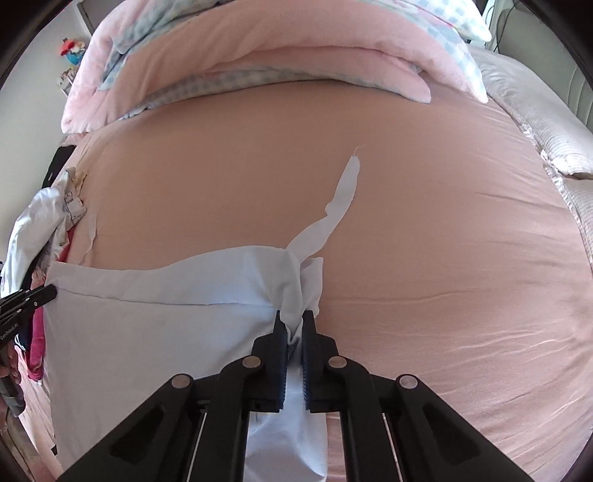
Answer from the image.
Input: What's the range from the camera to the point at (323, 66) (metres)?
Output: Approximately 0.249 m.
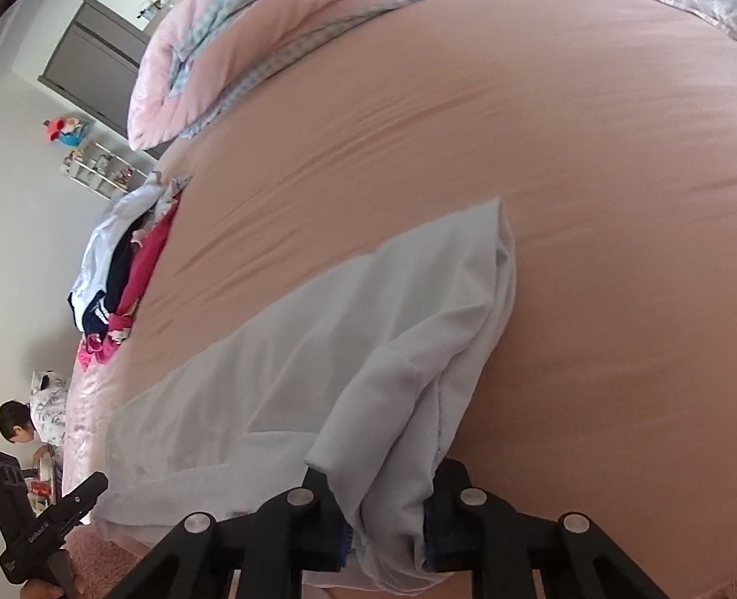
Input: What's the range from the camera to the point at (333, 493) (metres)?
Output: Approximately 0.084 m.
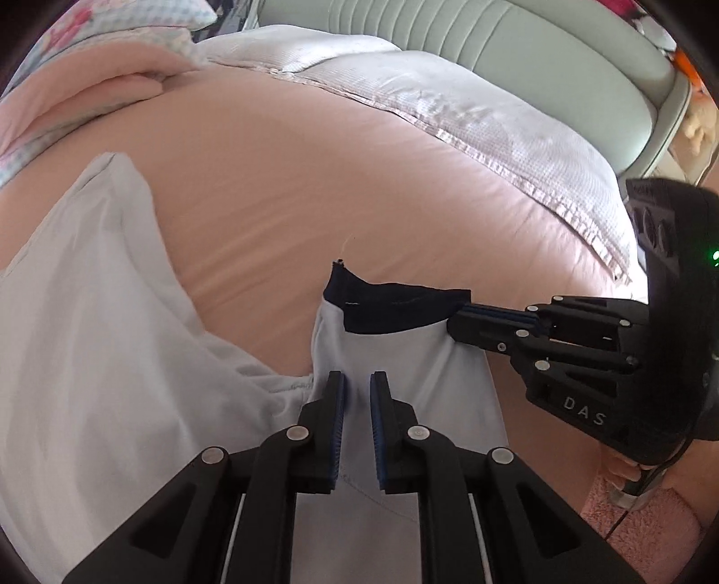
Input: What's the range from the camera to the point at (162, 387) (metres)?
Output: Approximately 0.086 m.
